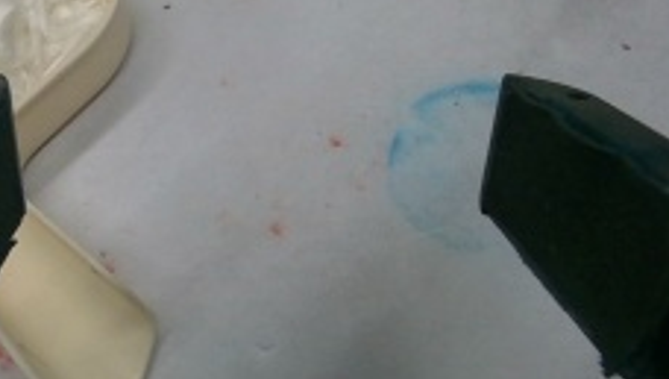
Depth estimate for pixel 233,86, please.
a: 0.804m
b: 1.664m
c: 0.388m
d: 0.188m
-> d: 0.188m
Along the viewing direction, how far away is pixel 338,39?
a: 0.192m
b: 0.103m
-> a: 0.192m
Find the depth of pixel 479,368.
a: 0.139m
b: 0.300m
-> a: 0.139m
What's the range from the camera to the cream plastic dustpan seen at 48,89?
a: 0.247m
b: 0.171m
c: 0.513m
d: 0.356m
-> b: 0.171m
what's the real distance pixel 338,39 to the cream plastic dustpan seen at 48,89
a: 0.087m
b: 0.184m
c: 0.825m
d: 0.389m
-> a: 0.087m
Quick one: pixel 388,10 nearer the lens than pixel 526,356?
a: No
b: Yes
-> a: No
